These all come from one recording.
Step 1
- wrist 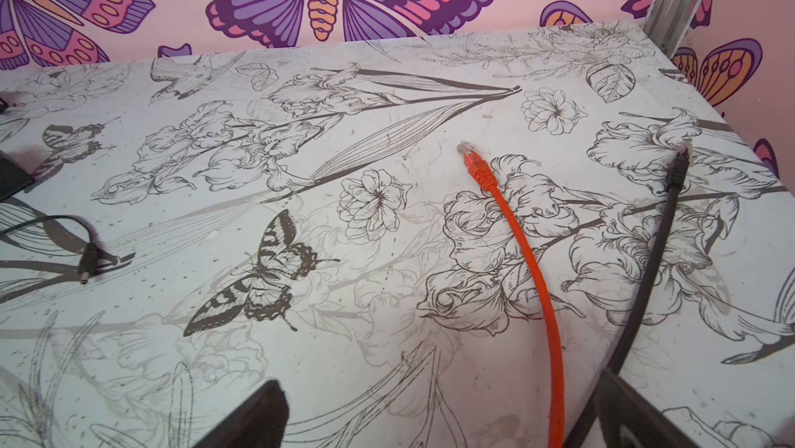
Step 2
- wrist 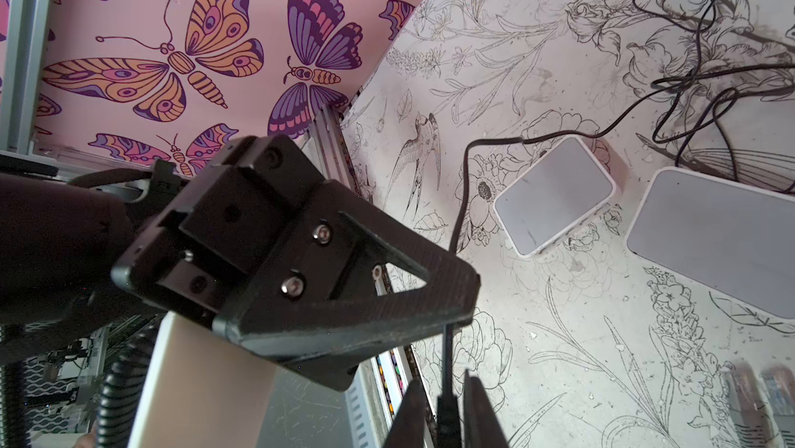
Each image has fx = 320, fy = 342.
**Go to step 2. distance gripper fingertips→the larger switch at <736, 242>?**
roughly 22.9 centimeters

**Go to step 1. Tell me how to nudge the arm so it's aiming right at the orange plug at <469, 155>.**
2.6 centimeters to the right and 1.4 centimeters up.

